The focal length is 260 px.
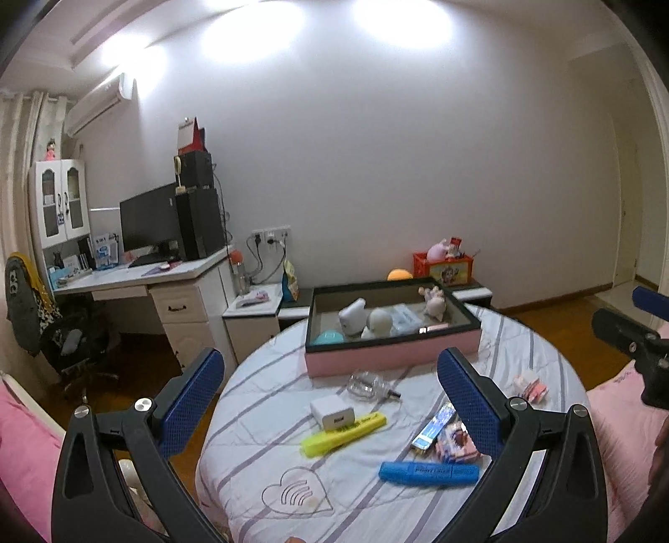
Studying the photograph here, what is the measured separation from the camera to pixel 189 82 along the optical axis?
3.854 ft

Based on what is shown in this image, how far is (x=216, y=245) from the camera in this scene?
1332 mm

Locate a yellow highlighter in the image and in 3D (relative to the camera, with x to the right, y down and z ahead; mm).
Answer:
(345, 432), at (19, 173, 246)

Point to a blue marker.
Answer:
(429, 473)

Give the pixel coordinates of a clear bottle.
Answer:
(368, 385)

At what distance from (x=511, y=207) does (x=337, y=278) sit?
1319 millimetres

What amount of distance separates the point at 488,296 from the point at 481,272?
424 mm

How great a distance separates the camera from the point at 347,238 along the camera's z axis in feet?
4.911

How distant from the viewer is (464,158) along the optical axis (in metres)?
1.329

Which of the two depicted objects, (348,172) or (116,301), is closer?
(348,172)

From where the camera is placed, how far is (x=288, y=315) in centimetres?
124.9

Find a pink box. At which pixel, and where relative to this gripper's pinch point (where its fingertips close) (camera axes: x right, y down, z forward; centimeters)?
(393, 355), offset (9.6, 8.2, 22.3)

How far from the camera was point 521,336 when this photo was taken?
1.177ft

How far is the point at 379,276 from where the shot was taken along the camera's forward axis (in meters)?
1.562

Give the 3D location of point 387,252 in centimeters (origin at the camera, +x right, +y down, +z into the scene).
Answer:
(35.6, -13.6, 151.6)

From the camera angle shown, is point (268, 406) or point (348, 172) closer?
point (268, 406)

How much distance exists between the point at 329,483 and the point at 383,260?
1.411 m

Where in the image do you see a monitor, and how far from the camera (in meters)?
[149,217], 1.293 meters

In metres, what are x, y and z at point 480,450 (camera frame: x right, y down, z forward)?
(0.051, 0.058, 0.060)

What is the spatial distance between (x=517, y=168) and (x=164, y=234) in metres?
2.360

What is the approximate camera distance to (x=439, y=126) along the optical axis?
1278 millimetres

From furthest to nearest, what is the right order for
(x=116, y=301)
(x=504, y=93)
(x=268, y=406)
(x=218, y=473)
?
(x=116, y=301)
(x=504, y=93)
(x=268, y=406)
(x=218, y=473)
